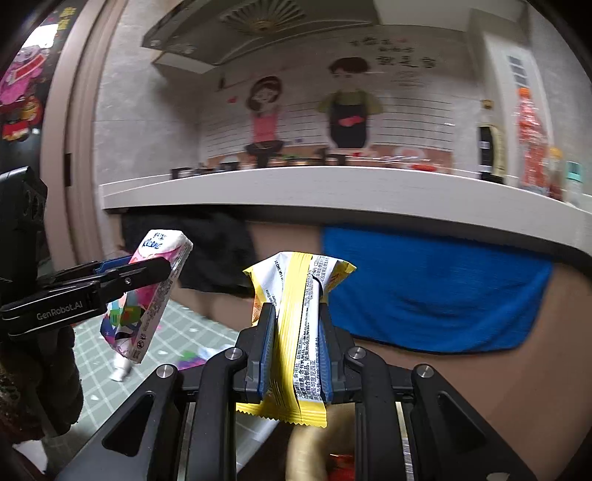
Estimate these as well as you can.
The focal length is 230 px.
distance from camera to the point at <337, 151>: 81 centimetres.
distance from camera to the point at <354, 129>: 75 centimetres.
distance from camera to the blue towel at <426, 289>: 26 centimetres.
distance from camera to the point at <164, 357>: 38 centimetres.
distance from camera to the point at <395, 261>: 27 centimetres.
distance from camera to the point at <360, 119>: 73 centimetres.
